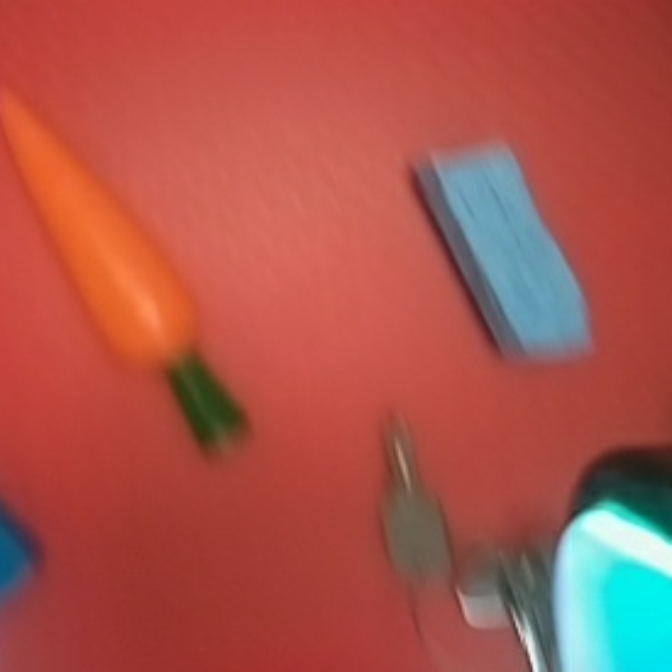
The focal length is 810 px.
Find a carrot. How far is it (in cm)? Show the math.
Pixel: (103, 255)
Opposite edges: (17, 96), (221, 446)
Span in the image = √((221 - 17)² + (446 - 96)²) = 405 px
Actual span ≈ 12.9 cm
Distance = focal length · actual span / span in the image = 810 · 12.9 / 405 = 25.8 cm
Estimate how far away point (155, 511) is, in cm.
26.1
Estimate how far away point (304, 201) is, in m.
0.263
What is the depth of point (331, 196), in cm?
26.3
